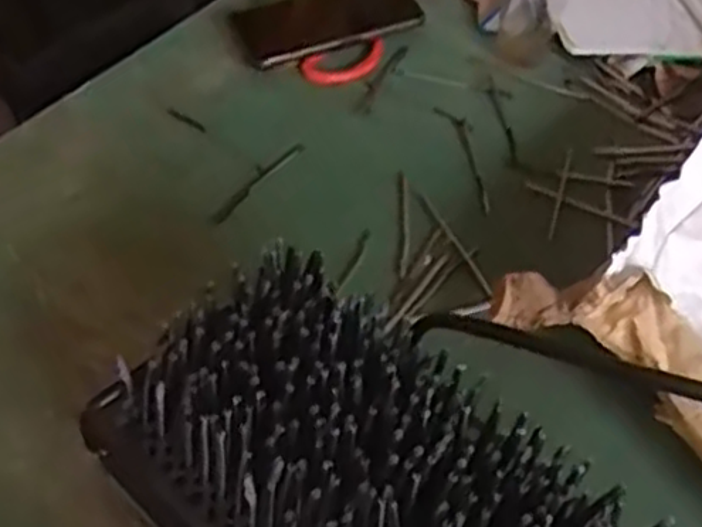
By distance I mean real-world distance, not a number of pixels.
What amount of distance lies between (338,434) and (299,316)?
0.224ft

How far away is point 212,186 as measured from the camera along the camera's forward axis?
655 millimetres

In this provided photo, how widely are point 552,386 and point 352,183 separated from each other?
0.735 ft

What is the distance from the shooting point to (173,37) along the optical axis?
2.491 ft

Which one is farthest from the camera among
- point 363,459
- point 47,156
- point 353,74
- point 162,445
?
point 353,74

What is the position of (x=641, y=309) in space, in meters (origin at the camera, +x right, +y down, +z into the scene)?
(0.176, 0.028, 0.528)

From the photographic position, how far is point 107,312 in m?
0.59

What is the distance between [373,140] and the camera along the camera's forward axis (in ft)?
2.28

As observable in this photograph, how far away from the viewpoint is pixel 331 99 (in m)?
0.73

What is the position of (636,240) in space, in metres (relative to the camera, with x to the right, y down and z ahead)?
(0.174, -0.014, 0.530)

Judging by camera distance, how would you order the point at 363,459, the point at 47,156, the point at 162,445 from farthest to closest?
the point at 47,156, the point at 162,445, the point at 363,459

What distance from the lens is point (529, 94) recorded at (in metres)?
0.74

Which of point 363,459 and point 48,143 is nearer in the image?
point 363,459

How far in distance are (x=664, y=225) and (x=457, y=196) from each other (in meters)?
0.15

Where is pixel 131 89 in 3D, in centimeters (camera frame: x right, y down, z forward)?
(-17.9, -14.2, 70.3)

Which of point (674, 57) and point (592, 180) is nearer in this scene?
point (592, 180)

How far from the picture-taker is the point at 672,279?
0.58m

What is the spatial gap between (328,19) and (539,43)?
0.614ft

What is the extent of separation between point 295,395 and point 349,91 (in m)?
0.40

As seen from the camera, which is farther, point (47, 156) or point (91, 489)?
point (47, 156)

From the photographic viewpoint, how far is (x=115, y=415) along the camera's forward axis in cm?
44.2

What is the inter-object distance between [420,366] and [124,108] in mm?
391

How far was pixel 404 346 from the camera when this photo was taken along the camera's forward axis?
420 mm
